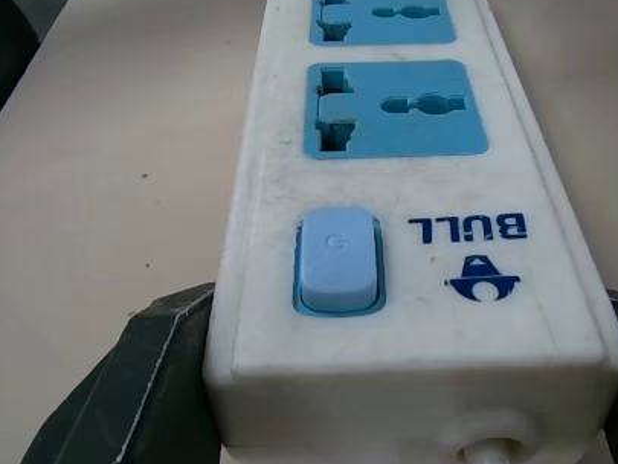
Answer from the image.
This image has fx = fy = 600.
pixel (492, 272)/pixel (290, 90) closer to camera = Pixel (492, 272).
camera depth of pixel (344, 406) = 0.079 m.
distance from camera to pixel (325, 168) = 0.103 m.
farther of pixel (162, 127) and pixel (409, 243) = Pixel (162, 127).
